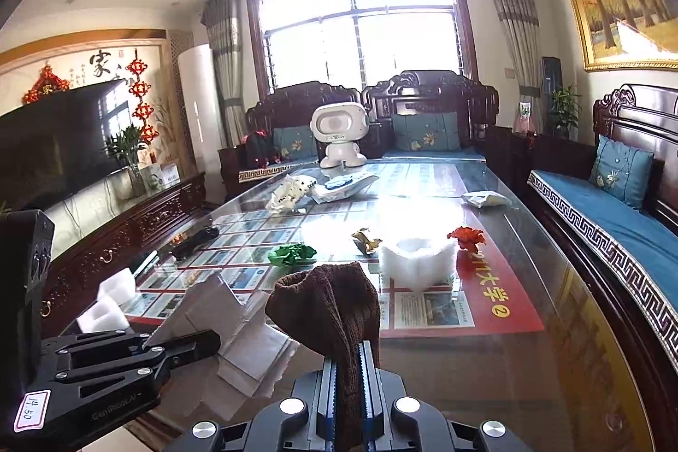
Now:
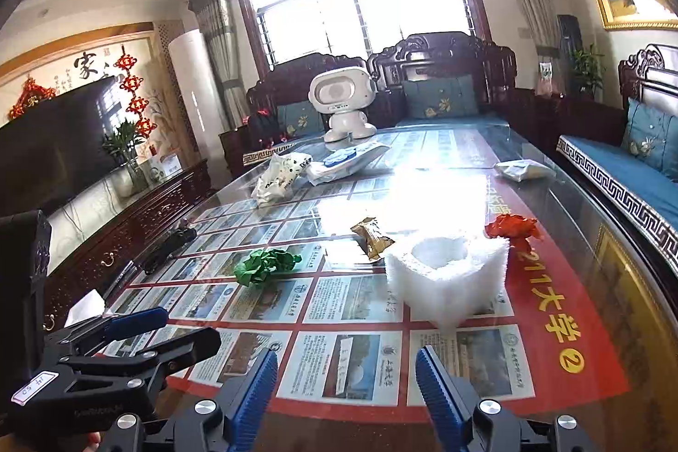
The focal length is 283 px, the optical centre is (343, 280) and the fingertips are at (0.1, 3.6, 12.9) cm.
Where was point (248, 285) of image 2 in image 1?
[280, 266]
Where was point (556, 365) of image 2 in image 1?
[489, 312]
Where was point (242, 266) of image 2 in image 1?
[273, 253]
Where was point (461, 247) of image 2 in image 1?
[427, 243]
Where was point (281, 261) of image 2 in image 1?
[304, 251]
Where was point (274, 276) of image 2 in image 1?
[297, 262]
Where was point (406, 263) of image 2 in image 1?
[392, 250]
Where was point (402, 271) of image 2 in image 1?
[389, 256]
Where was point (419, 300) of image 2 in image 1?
[400, 272]
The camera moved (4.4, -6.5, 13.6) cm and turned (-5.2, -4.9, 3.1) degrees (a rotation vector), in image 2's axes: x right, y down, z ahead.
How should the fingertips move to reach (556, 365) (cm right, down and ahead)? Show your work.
Same point in image 1: (489, 312)
Lens distortion: too large to triangulate
Depth by eye: about 16.8 cm
Right of the camera: about 16.6 cm
Down from the camera: about 6.6 cm
Offset = (right, down, depth) - fingertips = (16.6, 6.6, 16.8) - (0.1, 3.6, 12.9) = (16.5, 3.0, 3.9) cm
Would closing now pinch that exact spot? no
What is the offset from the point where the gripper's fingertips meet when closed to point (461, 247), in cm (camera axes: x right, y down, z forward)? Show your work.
Same point in image 1: (427, 243)
Lens distortion: small
Without the rotation = (427, 243) rotated by (5.2, 4.9, -3.1) degrees = (453, 210)
Parallax in y = 210 - 247 = -37 px
Pixels from centre = 210 - 280 = -70 px
Depth = (focal length * move down - pixels from centre * move ahead) / parallax = (283 * (-6.5) - (-70) * 13.6) / (-37) = (-1839.5 - (-952)) / (-37) = -887.5 / (-37) = 24.0 cm
Right of the camera: about 10.7 cm
Down from the camera: about -3.1 cm
Offset = (right, down, depth) - fingertips = (10.7, -3.1, 24.0) - (0.1, 3.6, 12.9) = (10.6, -6.7, 11.1) cm
Would closing now pinch that exact spot? no
